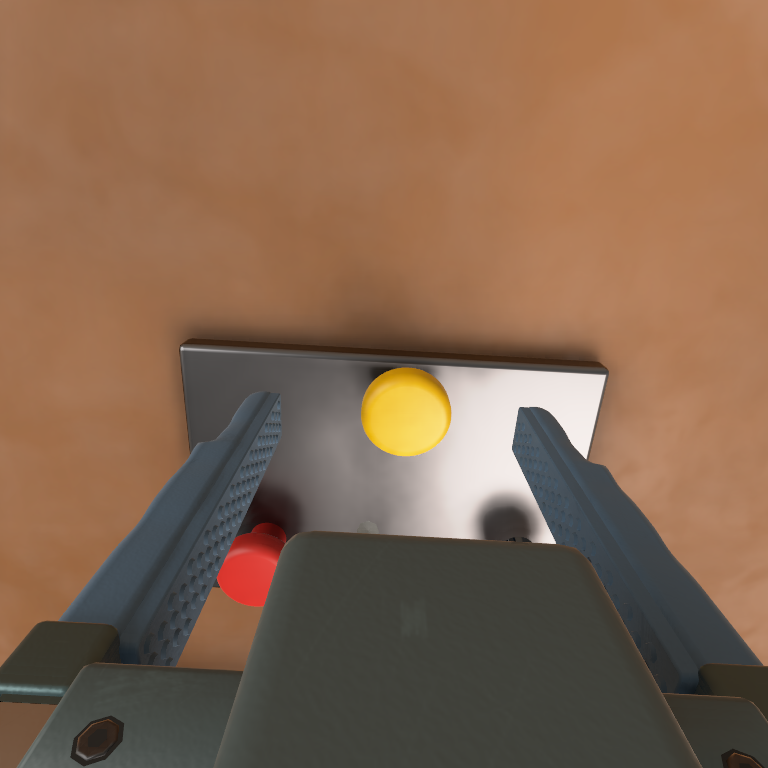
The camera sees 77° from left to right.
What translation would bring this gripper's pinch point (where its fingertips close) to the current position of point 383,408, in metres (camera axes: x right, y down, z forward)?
(-0.005, -0.004, 0.008)

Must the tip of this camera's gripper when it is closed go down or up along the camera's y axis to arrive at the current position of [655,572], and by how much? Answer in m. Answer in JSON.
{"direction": "down", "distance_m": 0.023}

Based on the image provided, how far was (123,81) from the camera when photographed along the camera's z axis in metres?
0.174

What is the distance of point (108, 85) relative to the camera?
175mm

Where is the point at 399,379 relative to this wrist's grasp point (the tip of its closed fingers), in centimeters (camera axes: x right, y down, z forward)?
(0.1, -1.5, 0.5)

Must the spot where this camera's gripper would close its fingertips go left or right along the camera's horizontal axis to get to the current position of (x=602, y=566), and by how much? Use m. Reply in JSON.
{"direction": "right", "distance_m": 0.040}

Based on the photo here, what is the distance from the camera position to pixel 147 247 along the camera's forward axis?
0.195 m

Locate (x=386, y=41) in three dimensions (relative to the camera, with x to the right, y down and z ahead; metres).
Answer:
(0.001, -0.120, 0.169)

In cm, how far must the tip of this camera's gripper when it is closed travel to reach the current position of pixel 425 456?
5.2

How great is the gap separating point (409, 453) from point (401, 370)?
1.26 inches

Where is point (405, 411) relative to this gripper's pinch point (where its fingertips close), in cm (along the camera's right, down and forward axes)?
(0.3, -0.3, 0.8)

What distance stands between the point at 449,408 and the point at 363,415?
1.25 inches

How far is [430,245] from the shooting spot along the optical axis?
19.3cm

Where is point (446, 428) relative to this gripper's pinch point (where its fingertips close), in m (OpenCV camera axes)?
(0.018, 0.004, 0.011)

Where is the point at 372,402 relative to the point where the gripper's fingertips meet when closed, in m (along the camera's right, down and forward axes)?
(-0.009, -0.006, 0.007)

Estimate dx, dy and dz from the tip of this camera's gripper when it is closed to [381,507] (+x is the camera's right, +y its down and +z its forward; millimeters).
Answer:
(-6, 45, 57)

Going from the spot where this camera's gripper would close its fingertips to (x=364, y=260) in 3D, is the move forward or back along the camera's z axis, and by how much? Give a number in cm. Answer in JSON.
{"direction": "forward", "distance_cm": 2.8}

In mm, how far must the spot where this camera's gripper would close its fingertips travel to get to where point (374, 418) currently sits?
13

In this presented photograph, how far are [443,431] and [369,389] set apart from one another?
0.032 meters

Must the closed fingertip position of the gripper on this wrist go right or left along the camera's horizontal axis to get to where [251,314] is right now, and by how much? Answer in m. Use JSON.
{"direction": "left", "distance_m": 0.061}
